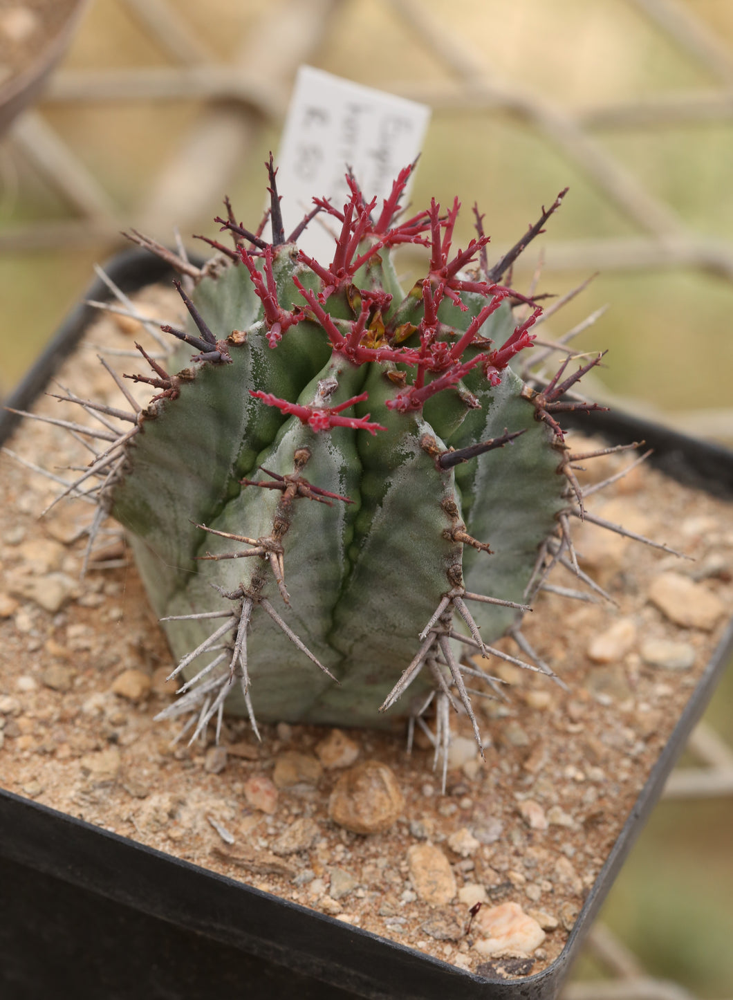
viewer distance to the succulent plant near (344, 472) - 19.4 cm
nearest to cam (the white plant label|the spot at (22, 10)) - The white plant label
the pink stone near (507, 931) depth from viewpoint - 21.1 cm
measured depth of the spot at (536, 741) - 23.9 cm
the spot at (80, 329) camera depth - 28.8 cm
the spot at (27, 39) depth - 30.2 cm
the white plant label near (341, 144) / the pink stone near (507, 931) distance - 12.1 cm
